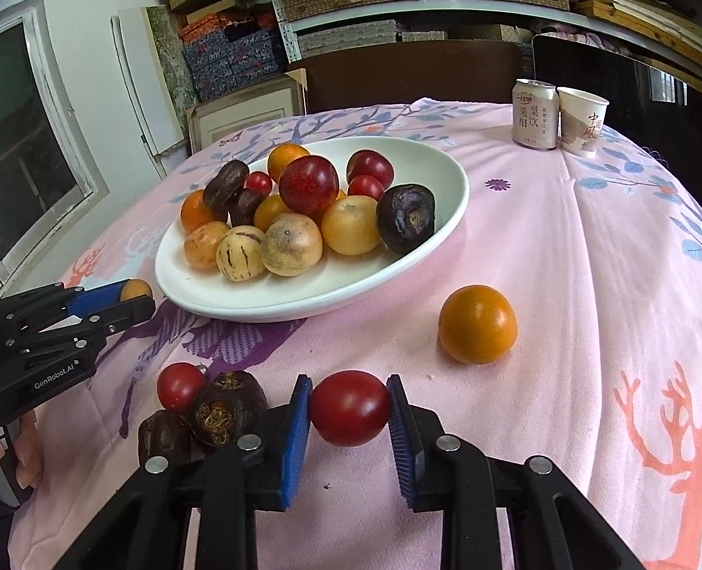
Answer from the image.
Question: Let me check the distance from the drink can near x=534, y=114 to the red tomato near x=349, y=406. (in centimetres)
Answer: 39.4 centimetres or so.

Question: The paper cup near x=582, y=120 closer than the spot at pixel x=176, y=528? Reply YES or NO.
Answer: NO

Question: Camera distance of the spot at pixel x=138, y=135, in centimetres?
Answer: About 106.8 centimetres from the camera.

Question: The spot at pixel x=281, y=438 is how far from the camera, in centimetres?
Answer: About 7.9 centimetres from the camera.

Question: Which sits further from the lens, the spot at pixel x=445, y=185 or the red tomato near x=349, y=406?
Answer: The spot at pixel x=445, y=185 is farther.

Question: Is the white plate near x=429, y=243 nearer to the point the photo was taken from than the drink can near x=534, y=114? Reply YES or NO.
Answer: YES

